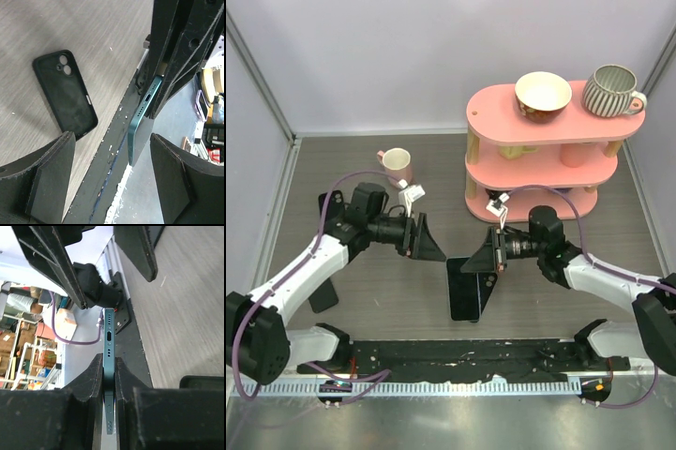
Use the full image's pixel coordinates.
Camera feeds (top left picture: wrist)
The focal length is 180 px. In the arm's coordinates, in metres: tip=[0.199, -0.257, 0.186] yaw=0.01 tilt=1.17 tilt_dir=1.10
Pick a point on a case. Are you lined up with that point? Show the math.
Case: pixel (65, 94)
Going straight down, the gripper lands at: (24, 132)
Gap right in the picture ~ 0.065 m
Gap up in the picture ~ 0.063 m
Picture right, in the arm's axes = (cos(yaw), sin(yaw)) = (cos(0.01), sin(0.01)) = (1.000, 0.010)
Picture up, in the arm's axes = (-sin(yaw), cos(yaw)) = (-0.010, 1.000)
Move = gap right * picture right + gap up * picture up = 0.065 * (1.000, 0.010) + 0.063 * (-0.010, 1.000) = (0.064, 0.064) m
New position = tip + move = (0.199, -0.257) + (0.064, 0.064) = (0.263, -0.193) m
Distance to move = sqrt(0.064**2 + 0.064**2) = 0.091 m
Lined up (within 0.02 m)? 0.091 >= 0.02, so no
